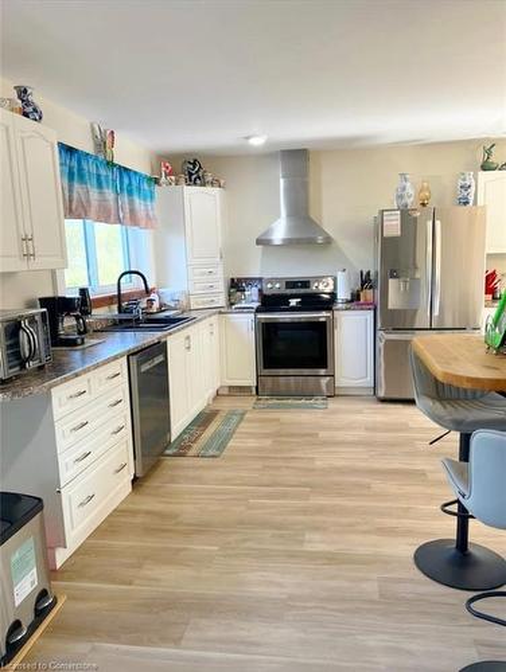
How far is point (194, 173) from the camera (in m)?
5.090
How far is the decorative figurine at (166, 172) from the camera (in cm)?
494.9
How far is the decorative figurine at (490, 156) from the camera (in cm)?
477.3
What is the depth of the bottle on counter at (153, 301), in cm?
459.0
